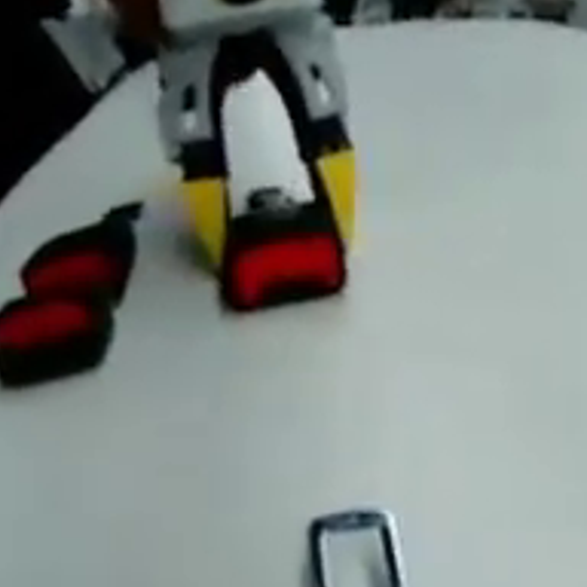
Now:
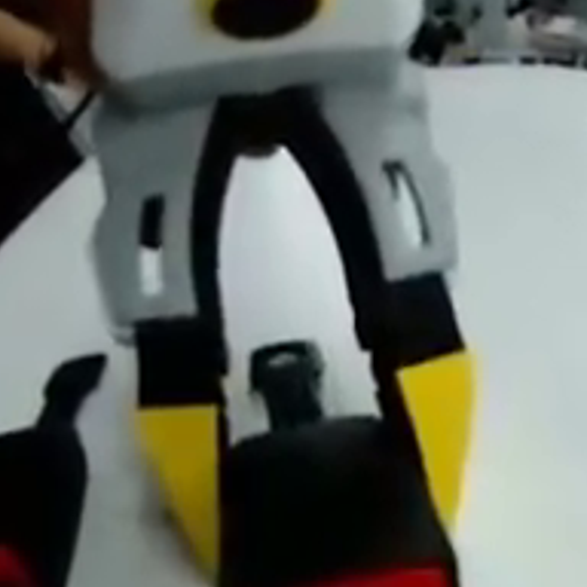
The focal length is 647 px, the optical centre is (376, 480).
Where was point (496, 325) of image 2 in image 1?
[407, 177]
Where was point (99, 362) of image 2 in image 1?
[139, 205]
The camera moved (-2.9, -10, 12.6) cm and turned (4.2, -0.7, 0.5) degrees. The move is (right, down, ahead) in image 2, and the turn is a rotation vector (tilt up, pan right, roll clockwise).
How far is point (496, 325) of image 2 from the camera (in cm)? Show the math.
Match in image 1: (407, 177)
Lens distortion: too large to triangulate
Depth by eye ≈ 27.2 cm
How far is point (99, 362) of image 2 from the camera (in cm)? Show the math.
Match in image 1: (139, 205)
Lens distortion: too large to triangulate
Depth by eye ≈ 27.1 cm
